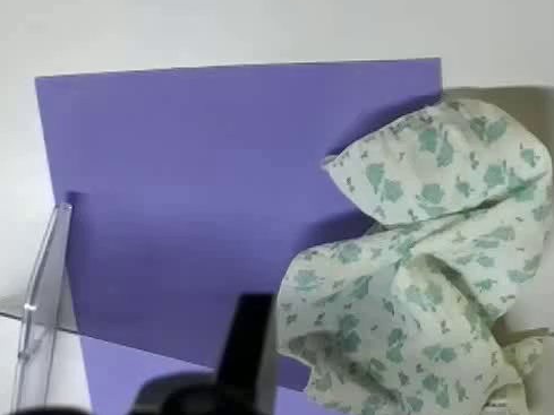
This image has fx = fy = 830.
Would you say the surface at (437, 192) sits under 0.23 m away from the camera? no
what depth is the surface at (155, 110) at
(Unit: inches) It's roughly 21.6 in from the lens.
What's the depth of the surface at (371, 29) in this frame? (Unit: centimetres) Roughly 51.9 cm.
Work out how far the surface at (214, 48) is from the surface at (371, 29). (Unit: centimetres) ~9.9 cm
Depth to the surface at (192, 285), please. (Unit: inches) That's 22.8 in.
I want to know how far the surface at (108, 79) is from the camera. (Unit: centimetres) 54.6 cm, roughly.
